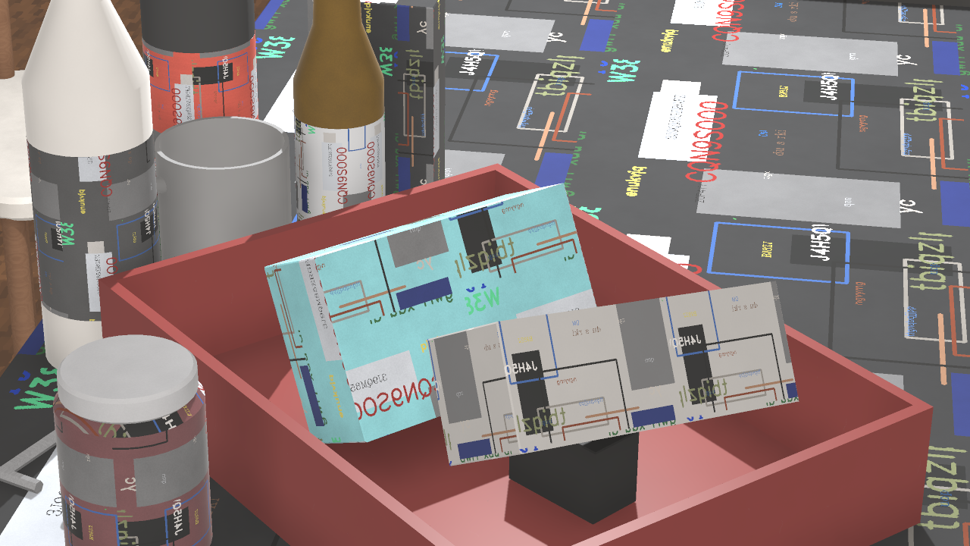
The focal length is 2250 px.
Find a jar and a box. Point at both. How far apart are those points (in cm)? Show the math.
Jar: at (132, 444), depth ≈ 115.5 cm
Box: at (610, 371), depth ≈ 117.3 cm
Difference in the image plane ≈ 24.9 cm
Depth difference = 117.3 - 115.5 = 1.8 cm
Distance = sqrt(difference in the image plane^2 + depth difference^2) = sqrt(24.9^2 + 1.8^2) = 25.0 cm
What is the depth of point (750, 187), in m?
1.664
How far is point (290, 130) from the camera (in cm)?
175.3
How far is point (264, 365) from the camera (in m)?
1.410
